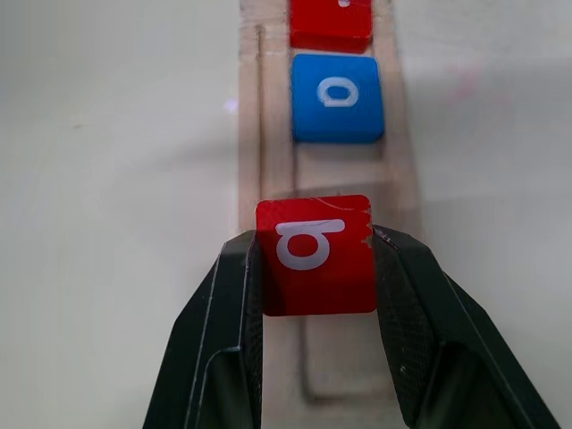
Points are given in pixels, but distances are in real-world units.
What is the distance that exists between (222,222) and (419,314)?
0.086 m

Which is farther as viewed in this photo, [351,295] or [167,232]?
[167,232]

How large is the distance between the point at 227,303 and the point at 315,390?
6.9 cm

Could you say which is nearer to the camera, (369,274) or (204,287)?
(204,287)

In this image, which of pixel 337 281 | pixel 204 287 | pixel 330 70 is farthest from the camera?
pixel 330 70

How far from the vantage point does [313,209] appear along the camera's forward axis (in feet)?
0.323

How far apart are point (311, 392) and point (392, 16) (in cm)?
15.8

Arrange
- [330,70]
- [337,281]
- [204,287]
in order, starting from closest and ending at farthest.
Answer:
[204,287] < [337,281] < [330,70]

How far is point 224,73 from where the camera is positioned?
148 mm

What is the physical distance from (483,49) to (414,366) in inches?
6.02

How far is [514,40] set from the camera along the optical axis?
0.526 feet

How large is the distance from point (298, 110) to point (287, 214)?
47mm

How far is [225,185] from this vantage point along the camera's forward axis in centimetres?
13.7

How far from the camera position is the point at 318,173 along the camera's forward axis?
13.2 cm

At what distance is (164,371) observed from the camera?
58 mm

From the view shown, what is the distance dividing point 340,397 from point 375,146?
0.300 feet

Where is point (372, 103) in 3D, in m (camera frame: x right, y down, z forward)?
(0.033, -0.040, 0.127)

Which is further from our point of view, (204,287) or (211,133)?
(211,133)

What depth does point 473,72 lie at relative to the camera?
0.505 feet

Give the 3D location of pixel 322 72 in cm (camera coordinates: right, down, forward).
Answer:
(1.5, -5.2, 12.8)

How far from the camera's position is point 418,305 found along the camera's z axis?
0.064m

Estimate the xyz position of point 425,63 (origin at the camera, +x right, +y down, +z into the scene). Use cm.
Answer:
(6.3, -6.6, 15.3)

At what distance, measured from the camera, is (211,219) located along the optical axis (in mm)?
134
